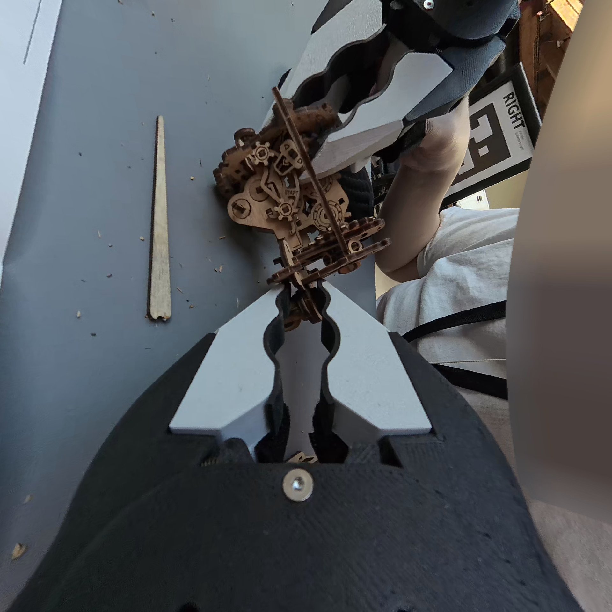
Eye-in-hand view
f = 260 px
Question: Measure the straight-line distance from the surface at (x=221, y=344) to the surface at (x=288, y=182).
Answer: 3.6 inches.

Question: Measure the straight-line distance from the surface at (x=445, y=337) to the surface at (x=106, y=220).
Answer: 11.1 inches.

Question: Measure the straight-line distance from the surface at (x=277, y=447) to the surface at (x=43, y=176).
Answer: 6.3 inches.

